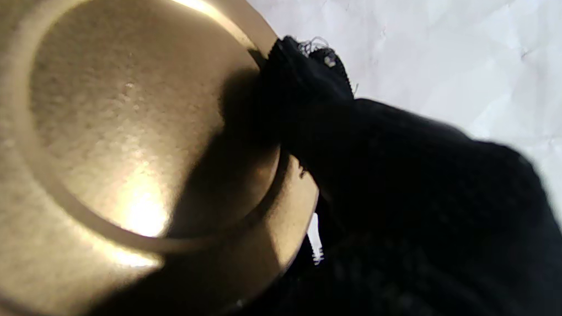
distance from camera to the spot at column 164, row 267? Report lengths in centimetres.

Roughly 6.9 cm.

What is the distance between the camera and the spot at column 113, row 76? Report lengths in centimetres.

Roughly 6.8 cm.

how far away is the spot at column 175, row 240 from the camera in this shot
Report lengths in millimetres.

Roughly 72 mm.

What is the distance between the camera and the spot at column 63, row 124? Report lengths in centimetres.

Roughly 6.0 cm.

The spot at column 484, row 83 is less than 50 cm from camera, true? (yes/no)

Yes.

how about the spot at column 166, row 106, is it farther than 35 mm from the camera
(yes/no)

Yes.

